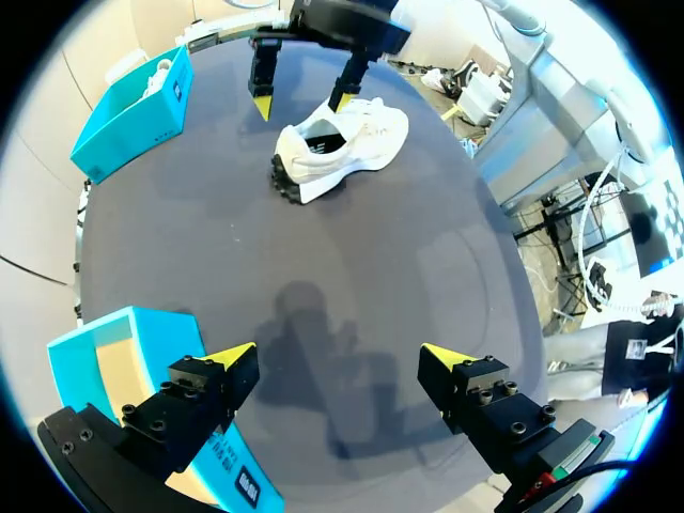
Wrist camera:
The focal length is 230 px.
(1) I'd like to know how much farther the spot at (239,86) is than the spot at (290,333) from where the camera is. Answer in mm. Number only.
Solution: 123
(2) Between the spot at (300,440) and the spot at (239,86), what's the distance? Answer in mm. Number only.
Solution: 780
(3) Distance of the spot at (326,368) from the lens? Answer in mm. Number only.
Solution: 292
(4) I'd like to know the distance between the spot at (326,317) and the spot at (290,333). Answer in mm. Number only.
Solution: 56
